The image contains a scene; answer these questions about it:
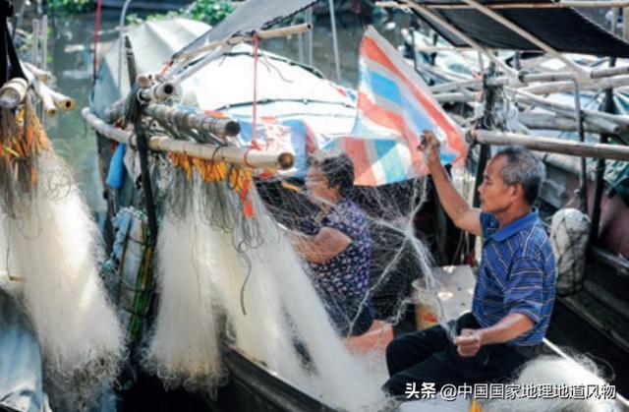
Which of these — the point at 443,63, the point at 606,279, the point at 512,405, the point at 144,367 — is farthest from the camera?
the point at 443,63

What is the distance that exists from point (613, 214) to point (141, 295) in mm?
3532

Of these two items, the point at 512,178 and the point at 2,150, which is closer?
the point at 512,178

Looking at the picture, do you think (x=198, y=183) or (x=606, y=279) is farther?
(x=606, y=279)

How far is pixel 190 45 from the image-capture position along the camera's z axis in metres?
4.84

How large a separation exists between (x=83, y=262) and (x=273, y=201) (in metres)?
1.16

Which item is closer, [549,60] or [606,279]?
[606,279]

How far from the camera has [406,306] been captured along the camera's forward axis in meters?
5.34

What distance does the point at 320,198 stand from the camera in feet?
13.3

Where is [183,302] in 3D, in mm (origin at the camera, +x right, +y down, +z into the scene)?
(-745, 547, 4398)

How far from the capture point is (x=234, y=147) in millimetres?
3756

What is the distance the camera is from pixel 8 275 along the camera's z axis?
441 cm

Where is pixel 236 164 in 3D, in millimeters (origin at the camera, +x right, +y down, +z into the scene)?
(-384, -203, 3807)

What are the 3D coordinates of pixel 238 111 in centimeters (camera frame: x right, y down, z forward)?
(-58, -72, 593)

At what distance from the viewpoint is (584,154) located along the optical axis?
4.52 metres

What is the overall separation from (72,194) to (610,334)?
409 cm

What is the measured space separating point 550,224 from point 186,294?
312cm

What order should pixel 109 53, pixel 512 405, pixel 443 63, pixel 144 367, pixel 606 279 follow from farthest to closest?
1. pixel 443 63
2. pixel 109 53
3. pixel 606 279
4. pixel 144 367
5. pixel 512 405

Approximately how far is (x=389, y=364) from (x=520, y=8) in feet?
6.66

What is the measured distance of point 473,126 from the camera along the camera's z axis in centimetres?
526

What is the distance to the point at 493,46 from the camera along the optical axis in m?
5.24

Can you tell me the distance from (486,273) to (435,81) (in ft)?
20.3

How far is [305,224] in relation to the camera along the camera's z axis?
4.21 meters
